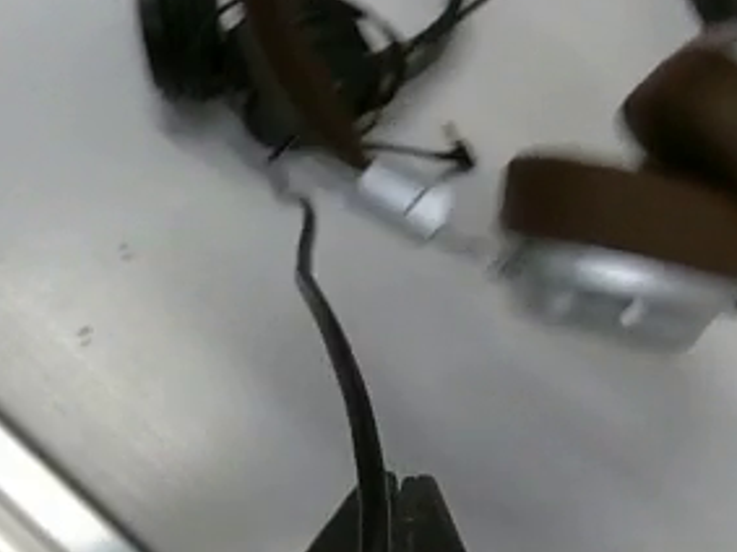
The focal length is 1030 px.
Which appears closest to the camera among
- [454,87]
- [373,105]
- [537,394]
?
[537,394]

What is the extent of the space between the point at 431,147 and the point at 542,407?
0.135m

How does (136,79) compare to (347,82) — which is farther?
(136,79)

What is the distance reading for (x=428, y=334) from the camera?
45.0 cm

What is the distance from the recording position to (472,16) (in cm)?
52.3

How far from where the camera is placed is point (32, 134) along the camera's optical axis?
0.470m

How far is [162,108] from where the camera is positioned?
483mm

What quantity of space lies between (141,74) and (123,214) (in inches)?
2.86

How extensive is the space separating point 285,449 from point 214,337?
57mm

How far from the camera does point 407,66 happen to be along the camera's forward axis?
0.474m

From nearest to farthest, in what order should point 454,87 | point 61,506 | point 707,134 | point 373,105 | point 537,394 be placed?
point 707,134, point 61,506, point 537,394, point 373,105, point 454,87

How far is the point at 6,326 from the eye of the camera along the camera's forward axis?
43.2 cm

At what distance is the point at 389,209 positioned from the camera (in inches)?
11.79

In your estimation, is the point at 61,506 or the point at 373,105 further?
the point at 373,105

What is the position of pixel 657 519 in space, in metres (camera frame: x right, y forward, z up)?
(0.124, 0.425, -0.104)

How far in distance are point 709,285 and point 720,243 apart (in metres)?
0.012

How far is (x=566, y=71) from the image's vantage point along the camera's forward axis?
515 millimetres

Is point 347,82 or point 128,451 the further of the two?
point 347,82

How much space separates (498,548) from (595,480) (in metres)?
0.053

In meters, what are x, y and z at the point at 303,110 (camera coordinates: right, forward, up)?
(-0.017, 0.283, 0.044)

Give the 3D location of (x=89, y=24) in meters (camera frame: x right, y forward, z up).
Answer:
(-0.129, 0.496, 0.116)

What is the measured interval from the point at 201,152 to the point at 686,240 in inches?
10.20

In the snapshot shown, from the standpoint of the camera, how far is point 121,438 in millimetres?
417
